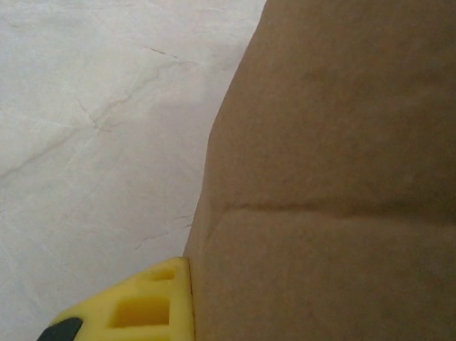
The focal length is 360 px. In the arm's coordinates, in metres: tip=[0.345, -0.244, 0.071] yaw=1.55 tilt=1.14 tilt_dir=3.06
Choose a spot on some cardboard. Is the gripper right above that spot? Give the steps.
Cardboard: at (342, 241)
Going straight down, the gripper lands at: (203, 277)
Error right in the image ≈ 0.013 m
Error up in the image ≈ -0.010 m, after correcting for the viewing angle (in raw pixels, the point is above the landing spot)
Image right, in the arm's axes = (cos(yaw), sin(yaw)) = (cos(1.55), sin(1.55)) = (0.021, 1.000)
Image up, in the arm's axes = (-sin(yaw), cos(yaw)) = (-1.000, 0.021)
Move = error right * image right + error up * image up = 0.013 * (0.021, 1.000) + (-0.010) * (-1.000, 0.021) = (0.010, 0.013) m
New position = tip + move = (0.345, -0.244) + (0.010, 0.013) = (0.355, -0.231) m
Length of the move = sqrt(0.010^2 + 0.013^2) = 0.016 m
Lined up (within 0.02 m)? 0.016 < 0.02, so yes
